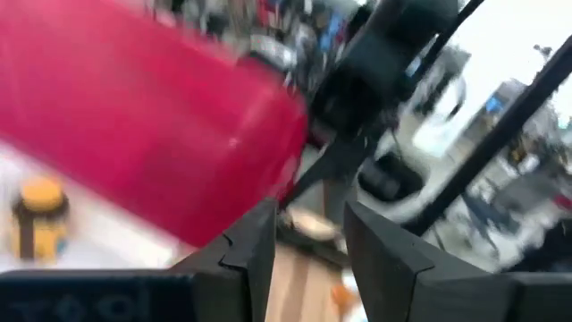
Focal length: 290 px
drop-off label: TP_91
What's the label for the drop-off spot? It's TP_91
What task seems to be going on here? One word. Manipulation
Starting from the current fingertip position, how should the arm move in the gripper frame to reach the spot at column 143, row 133 in cm? Just the number. Use signs: + is right and down and forward. -6.9, -2.7, +1.7
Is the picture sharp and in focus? No, it's quite blurry.
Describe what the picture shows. A blurry, tilted view past two dark gripper fingers shows a large red object, a small yellow-and-black item on a white surface, some dark equipment, and a cluttered background.
